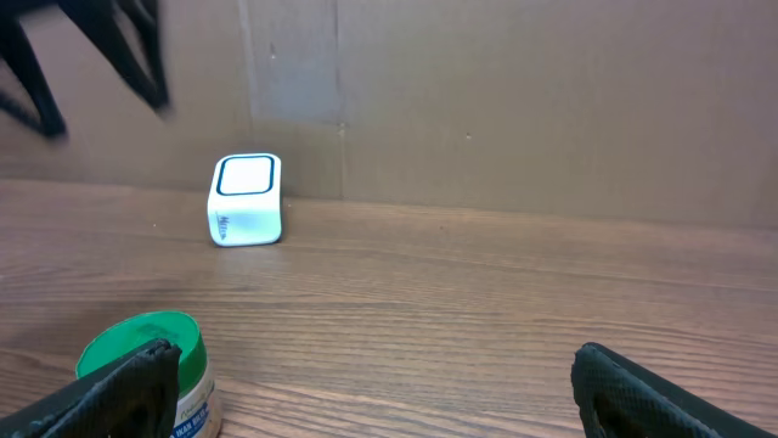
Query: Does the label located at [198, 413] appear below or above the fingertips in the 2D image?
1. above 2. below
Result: 2.
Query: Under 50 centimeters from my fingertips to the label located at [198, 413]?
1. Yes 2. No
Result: 1.
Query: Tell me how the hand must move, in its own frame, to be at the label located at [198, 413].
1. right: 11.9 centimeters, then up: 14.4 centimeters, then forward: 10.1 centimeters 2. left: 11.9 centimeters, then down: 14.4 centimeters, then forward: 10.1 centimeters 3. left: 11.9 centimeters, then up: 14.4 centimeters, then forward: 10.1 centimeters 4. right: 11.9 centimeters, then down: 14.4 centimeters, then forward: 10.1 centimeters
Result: 2.
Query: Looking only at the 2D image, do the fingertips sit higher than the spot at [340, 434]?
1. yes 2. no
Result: 1.
